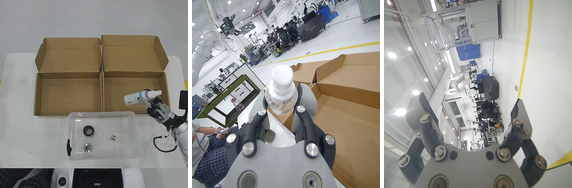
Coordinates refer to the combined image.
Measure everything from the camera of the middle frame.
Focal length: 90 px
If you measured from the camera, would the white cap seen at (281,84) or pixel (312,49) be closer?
The white cap seen at (281,84).
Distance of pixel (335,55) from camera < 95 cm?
No.
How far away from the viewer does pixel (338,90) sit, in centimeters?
Around 29.0 cm.
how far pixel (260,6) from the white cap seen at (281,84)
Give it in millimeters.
Around 8953 mm.
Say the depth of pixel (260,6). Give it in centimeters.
Around 573.4 cm.
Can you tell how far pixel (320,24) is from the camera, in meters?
Around 3.218 m.
